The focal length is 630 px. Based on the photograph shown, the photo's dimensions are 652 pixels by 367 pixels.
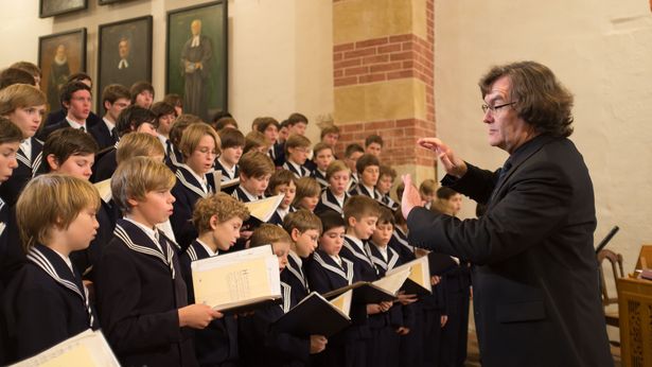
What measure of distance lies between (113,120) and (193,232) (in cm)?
219

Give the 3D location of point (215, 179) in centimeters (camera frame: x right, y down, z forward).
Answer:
(-69, -2, 394)

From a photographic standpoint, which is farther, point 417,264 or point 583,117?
point 583,117

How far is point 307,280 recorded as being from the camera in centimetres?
390

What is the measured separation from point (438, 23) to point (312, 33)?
5.24ft

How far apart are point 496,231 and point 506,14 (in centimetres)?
590

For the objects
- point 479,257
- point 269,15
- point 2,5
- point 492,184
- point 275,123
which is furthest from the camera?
point 2,5

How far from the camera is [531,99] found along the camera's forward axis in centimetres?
209

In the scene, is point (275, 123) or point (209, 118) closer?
point (275, 123)

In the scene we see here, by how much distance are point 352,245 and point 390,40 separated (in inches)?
144

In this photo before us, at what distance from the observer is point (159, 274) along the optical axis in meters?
2.48

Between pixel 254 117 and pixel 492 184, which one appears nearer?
pixel 492 184

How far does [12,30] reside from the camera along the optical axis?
1027 centimetres

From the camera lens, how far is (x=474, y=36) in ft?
24.5

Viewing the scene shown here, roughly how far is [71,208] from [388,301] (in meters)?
2.30

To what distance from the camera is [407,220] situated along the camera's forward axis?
7.04 ft

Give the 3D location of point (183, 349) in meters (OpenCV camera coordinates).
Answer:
(-0.57, 0.67, 2.54)

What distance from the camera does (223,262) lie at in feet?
8.41

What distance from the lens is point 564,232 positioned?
2025 millimetres

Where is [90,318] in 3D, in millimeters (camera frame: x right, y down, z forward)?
(-804, 462, 2162)

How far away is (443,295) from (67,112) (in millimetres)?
3353

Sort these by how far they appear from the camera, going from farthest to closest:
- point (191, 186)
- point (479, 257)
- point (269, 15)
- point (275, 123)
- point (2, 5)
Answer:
point (2, 5) > point (269, 15) > point (275, 123) > point (191, 186) > point (479, 257)

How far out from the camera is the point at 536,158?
2.03m
